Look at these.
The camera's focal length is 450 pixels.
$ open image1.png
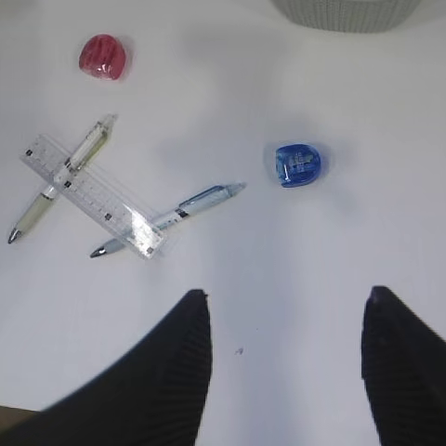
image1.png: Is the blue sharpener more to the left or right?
right

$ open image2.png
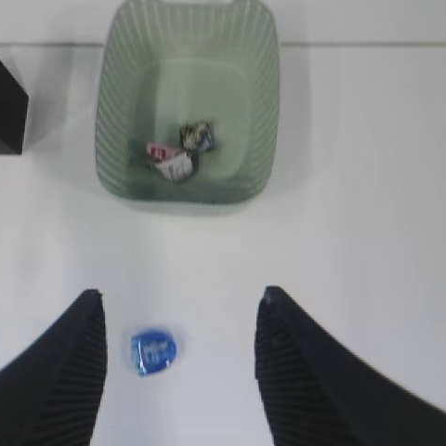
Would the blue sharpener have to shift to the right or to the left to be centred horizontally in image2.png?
right

